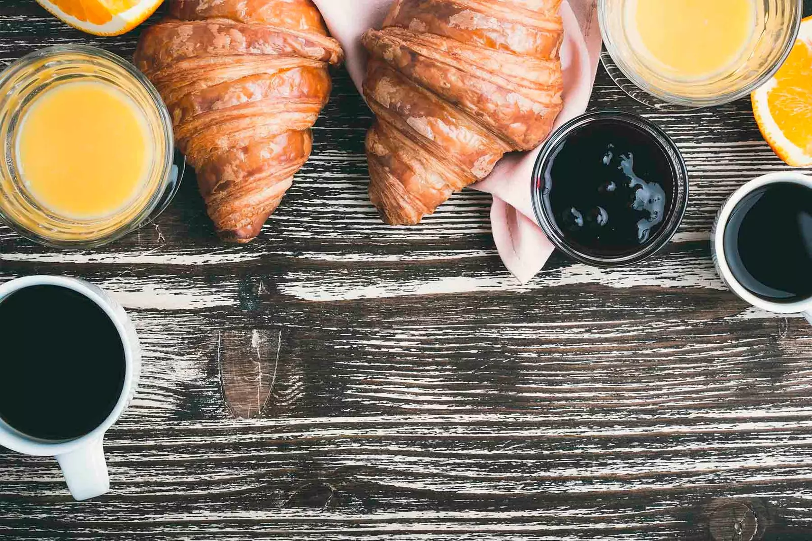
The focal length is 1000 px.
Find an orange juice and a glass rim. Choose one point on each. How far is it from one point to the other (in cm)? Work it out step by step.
Orange juice: pixel (83, 149), depth ≈ 46.6 cm
Glass rim: pixel (673, 212), depth ≈ 46.9 cm
Offset in the image plane ≈ 27.7 cm
Depth offset = 46.9 − 46.6 = 0.3 cm
Straight-line distance = √(offset in the image plane² + depth offset²) = √(27.7² + 0.3²) = 27.7 cm
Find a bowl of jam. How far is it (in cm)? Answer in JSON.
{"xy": [609, 189], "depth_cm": 46.3}
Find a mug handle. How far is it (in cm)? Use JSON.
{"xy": [85, 470], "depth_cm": 46.4}
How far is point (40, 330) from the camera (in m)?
0.48
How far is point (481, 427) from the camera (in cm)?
52.8
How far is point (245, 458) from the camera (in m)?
0.53
